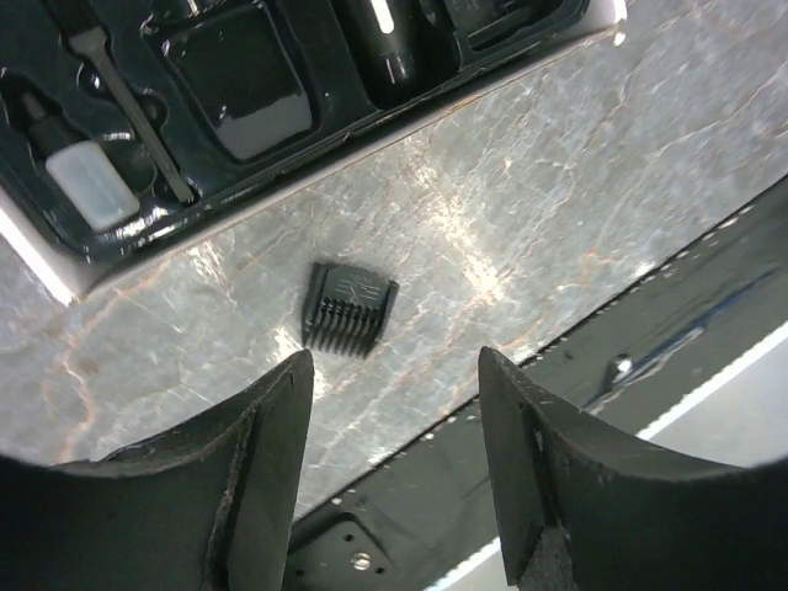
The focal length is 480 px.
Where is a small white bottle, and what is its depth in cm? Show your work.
Pixel: (86, 185)
Endpoints: (50, 176), (94, 142)
Span in the image = sqrt((94 - 50)**2 + (176 - 142)**2) = 56 px
Physical span ~ 2.1 cm
Depth = focal length * physical span / span in the image = 480 * 2.1 / 56 = 18.0 cm
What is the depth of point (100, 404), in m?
0.264
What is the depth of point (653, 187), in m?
0.320
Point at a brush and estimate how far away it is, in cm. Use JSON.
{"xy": [129, 105], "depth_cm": 18.3}
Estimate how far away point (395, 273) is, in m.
0.288
